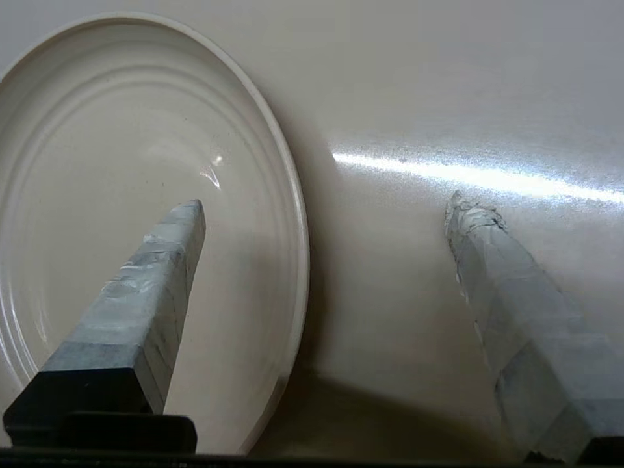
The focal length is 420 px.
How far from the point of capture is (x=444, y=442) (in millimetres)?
143

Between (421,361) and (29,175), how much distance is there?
7.90 inches

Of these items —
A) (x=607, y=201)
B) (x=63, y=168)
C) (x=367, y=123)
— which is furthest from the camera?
(x=63, y=168)

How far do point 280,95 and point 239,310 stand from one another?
87mm

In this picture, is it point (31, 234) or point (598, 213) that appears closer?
point (598, 213)

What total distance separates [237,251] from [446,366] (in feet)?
0.29

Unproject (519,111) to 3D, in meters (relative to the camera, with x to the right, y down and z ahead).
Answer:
(0.067, -0.039, 0.135)

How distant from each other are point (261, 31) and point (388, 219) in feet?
0.29

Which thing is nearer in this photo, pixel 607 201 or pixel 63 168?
pixel 607 201

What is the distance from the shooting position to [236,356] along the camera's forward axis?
166 millimetres

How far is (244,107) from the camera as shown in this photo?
15.8 centimetres

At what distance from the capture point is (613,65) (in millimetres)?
127

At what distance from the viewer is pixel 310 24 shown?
159 millimetres

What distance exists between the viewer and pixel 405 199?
147 mm

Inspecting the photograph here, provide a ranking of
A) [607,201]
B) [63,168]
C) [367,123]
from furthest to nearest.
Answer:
1. [63,168]
2. [367,123]
3. [607,201]

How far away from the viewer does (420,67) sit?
0.15 metres

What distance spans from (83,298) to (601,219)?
0.21m

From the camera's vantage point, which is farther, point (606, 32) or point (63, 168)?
point (63, 168)

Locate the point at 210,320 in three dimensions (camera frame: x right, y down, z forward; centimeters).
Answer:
(-4.2, 3.6, 17.1)

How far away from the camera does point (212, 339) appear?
0.17 m

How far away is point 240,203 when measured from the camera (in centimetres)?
16.6

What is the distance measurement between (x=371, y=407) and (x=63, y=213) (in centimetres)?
16.7

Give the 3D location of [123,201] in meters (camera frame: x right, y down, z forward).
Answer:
(-0.086, -0.015, 0.185)
